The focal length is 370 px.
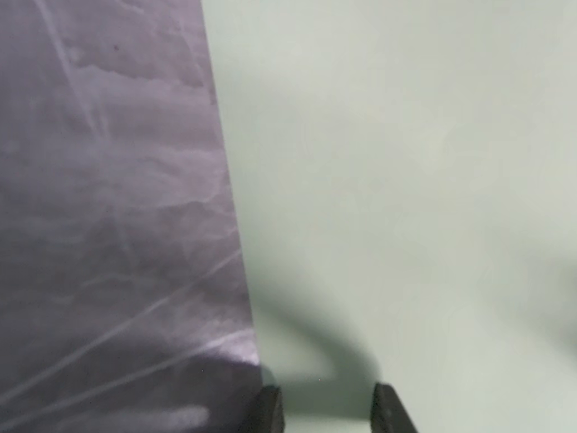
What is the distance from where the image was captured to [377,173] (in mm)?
84

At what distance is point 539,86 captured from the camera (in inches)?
2.94

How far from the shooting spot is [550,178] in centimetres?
8.0

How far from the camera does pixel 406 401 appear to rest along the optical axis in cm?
10.4

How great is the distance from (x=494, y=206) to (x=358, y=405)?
6.0cm

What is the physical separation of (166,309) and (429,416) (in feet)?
0.26

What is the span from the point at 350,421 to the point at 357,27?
9.1cm

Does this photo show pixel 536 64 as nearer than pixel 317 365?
Yes

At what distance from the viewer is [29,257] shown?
2.65 inches

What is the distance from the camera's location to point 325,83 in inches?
3.08

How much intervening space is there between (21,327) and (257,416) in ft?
0.15

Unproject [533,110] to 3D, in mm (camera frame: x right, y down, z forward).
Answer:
(55, -22, 76)

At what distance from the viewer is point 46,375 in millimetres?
70

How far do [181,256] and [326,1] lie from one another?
2.23 inches

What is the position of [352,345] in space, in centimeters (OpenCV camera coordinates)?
(1.7, 3.1, 9.7)

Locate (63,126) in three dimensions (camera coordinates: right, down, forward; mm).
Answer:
(-37, -14, 67)

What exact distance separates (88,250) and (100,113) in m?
0.02

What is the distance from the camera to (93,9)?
0.218 feet

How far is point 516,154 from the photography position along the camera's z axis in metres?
0.08
